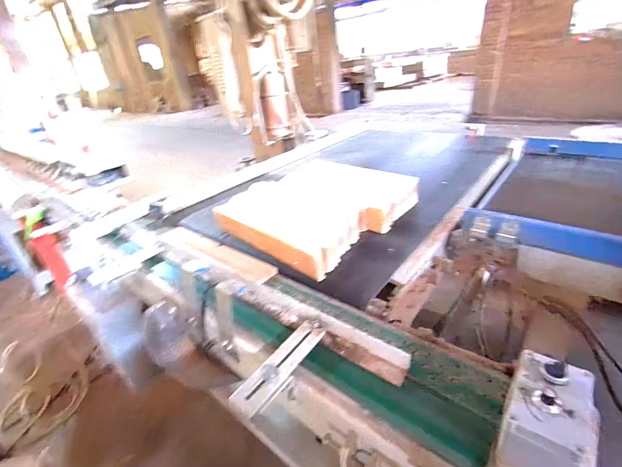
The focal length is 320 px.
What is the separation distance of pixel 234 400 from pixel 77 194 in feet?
5.134

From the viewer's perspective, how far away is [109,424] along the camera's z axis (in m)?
1.332

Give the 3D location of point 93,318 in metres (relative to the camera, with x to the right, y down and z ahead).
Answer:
(-0.802, 0.315, 1.166)

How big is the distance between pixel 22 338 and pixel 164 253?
1.638 m

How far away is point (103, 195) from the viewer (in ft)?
5.304

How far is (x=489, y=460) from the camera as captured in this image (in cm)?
40.8

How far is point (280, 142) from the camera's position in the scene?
2.267m

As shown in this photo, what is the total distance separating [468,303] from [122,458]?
168.9cm

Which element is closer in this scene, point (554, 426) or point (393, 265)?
point (554, 426)

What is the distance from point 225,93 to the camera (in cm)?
205.4

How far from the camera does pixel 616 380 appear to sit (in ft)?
2.575

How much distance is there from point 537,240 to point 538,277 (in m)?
0.118

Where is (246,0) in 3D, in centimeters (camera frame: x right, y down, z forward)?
(-37.4, -134.9, 182.7)

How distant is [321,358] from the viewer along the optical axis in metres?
0.577

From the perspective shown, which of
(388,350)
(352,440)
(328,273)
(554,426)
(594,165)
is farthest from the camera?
(594,165)

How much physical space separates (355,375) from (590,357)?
0.678 meters

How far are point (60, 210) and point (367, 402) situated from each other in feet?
5.103

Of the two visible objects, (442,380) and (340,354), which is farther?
(340,354)

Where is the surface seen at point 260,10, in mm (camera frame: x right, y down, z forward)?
(-294, -1301, 1845)

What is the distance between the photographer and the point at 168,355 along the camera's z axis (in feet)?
2.623

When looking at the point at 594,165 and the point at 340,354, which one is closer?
the point at 340,354

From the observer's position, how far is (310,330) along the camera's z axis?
0.616m

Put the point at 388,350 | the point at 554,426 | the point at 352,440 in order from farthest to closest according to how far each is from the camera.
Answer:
the point at 388,350 → the point at 352,440 → the point at 554,426
